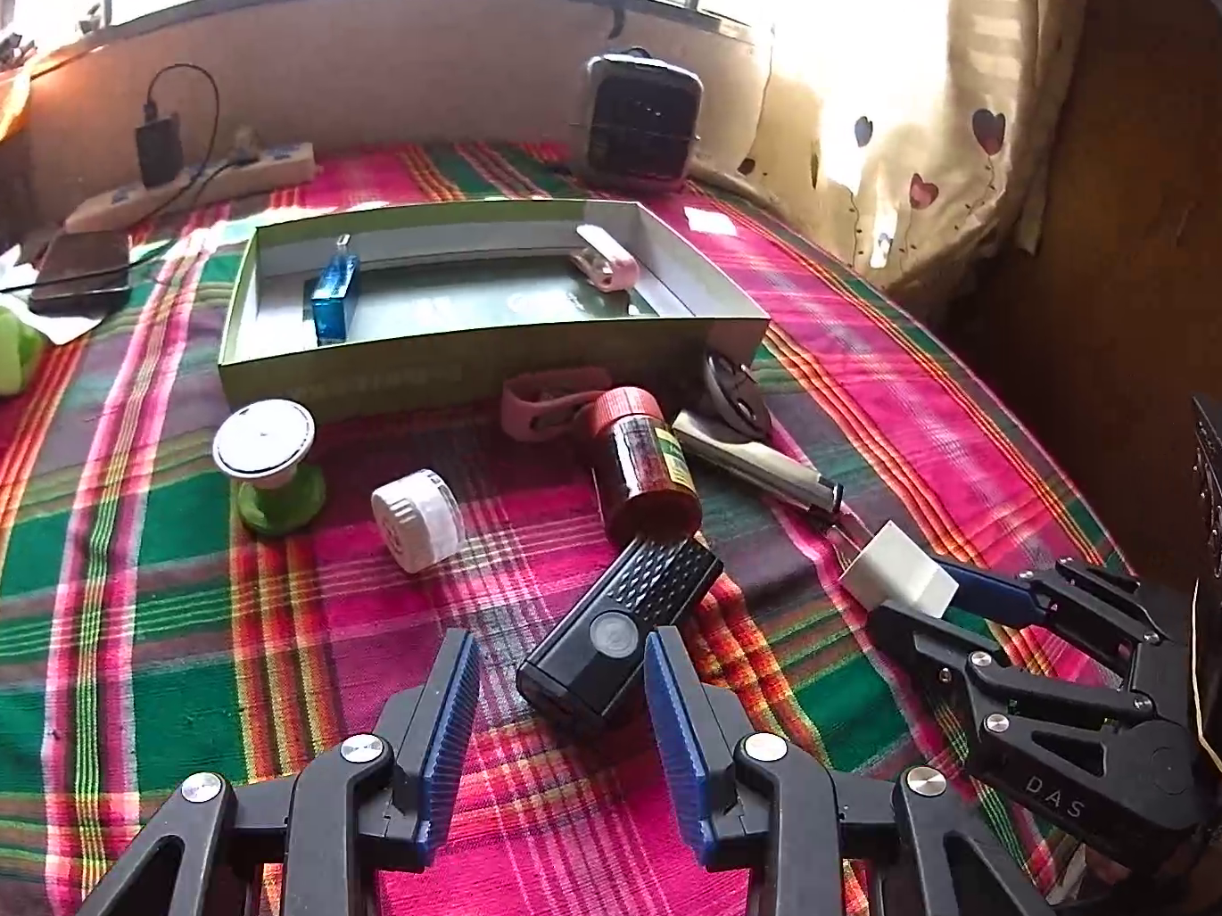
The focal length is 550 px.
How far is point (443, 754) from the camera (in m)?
0.082
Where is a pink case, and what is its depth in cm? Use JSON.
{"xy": [607, 259], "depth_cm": 28.4}
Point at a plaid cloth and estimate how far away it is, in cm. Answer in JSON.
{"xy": [115, 609], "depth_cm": 13.6}
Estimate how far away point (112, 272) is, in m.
0.249
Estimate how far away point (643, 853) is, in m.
0.119
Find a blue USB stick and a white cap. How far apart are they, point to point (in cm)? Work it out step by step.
Blue USB stick: pixel (335, 301), depth ≈ 22.3 cm
White cap: pixel (418, 520), depth ≈ 15.0 cm
Difference across the image ≈ 11.4 cm
Depth difference = 22.3 − 15.0 = 7.3 cm
Total distance = √(difference across the image² + depth difference²) = √(11.4² + 7.3²) = 13.5 cm
